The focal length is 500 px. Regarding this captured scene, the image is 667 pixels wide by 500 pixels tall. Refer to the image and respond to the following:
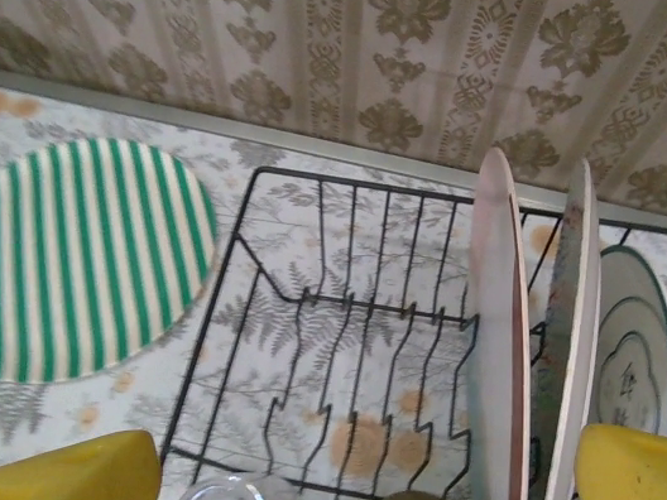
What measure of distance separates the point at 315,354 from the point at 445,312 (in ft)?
0.397

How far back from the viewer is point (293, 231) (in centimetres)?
47.9

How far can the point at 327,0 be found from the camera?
16.49 inches

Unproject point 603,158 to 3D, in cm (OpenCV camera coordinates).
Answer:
(26.7, -9.1, 47.4)

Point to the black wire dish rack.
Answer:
(332, 327)

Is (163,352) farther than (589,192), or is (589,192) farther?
(163,352)

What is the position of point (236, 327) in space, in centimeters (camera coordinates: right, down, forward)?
(-8.3, 6.7, 43.1)

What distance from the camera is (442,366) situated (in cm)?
41.2

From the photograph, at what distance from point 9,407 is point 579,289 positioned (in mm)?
426

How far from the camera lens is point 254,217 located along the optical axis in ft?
1.595

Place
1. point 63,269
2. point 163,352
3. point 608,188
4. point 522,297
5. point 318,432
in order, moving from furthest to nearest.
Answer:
point 608,188
point 63,269
point 163,352
point 318,432
point 522,297

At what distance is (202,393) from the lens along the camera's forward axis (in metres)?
0.402

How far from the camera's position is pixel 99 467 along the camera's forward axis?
77mm

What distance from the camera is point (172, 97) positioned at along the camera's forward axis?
0.575m

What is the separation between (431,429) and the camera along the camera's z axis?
38.5cm

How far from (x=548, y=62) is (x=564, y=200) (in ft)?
0.538

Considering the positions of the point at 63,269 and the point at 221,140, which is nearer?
the point at 63,269

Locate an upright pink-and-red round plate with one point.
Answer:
(500, 365)

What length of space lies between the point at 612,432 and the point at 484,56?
1.312 ft
